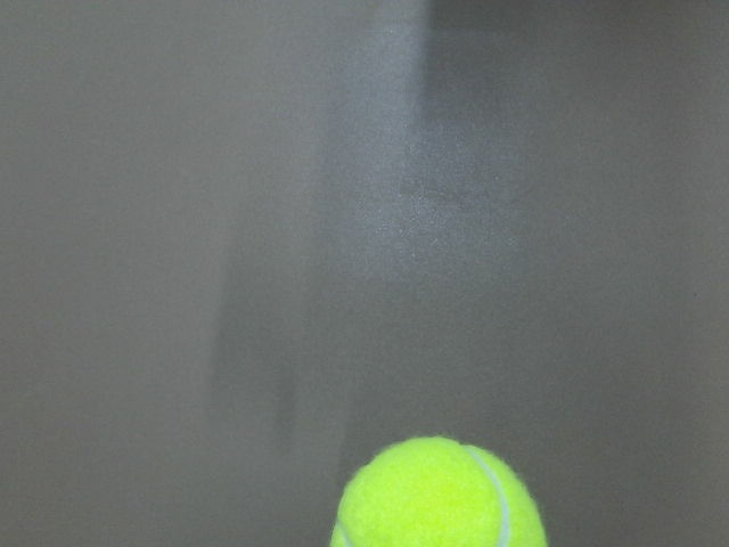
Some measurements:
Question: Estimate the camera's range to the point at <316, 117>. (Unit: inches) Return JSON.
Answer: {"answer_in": 10.0}

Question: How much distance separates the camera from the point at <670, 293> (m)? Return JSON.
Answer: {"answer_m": 0.226}

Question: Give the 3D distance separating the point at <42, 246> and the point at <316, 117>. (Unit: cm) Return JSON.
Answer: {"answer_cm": 14.1}

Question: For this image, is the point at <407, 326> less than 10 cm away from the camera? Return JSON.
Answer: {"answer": false}

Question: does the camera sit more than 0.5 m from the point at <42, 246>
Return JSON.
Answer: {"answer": false}

